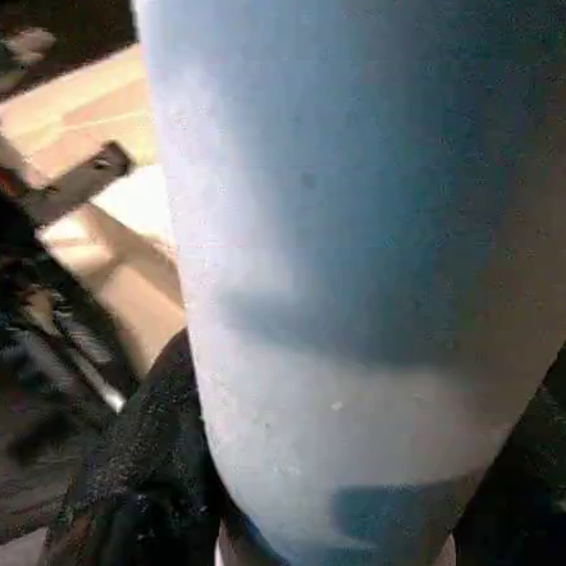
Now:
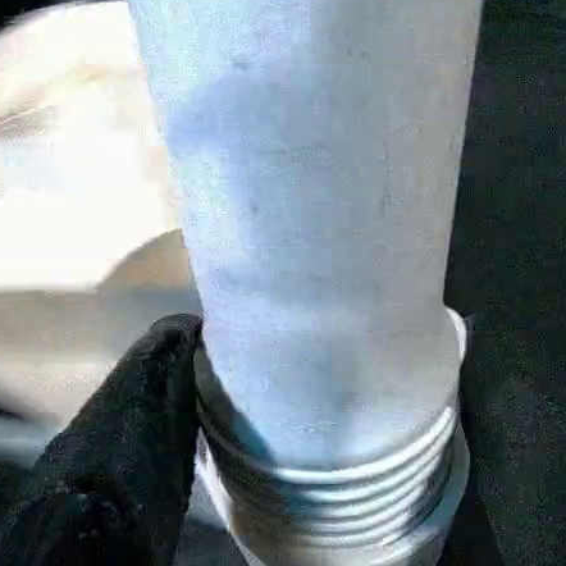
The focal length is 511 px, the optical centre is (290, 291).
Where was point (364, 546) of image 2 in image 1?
out of view
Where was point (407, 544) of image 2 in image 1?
out of view
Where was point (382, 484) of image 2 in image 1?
out of view
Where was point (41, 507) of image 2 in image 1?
on the gripper
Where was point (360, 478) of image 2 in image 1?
out of view
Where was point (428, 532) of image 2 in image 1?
out of view
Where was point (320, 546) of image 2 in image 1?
out of view
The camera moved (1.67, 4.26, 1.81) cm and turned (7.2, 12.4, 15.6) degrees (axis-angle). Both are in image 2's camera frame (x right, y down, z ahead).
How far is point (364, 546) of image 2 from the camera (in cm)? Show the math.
Same point in image 1: out of view, so can't triangulate
Estimated depth ≈ 8.9 cm
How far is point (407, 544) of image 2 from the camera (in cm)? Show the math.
Same point in image 1: out of view, so can't triangulate
Estimated depth ≈ 9.2 cm
